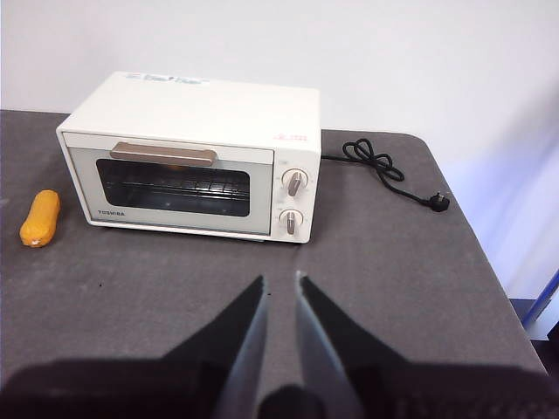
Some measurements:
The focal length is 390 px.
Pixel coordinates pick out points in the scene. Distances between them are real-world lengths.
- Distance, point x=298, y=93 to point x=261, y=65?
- 0.283 m
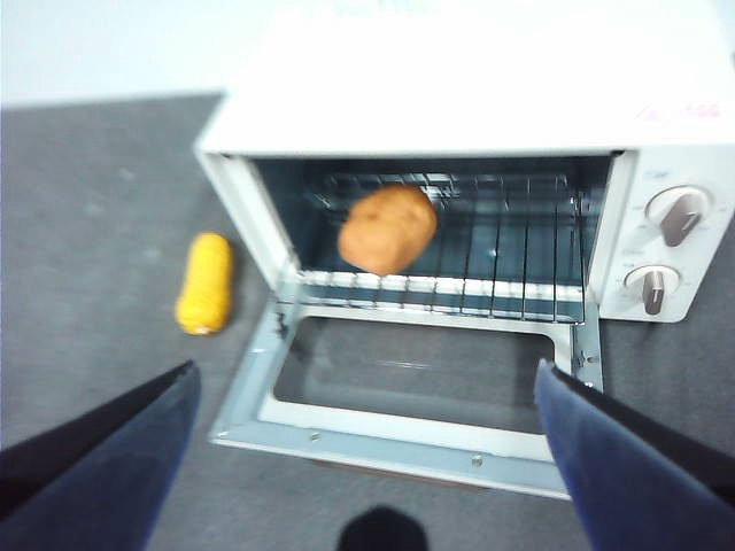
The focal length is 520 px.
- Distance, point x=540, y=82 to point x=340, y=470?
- 0.325 m
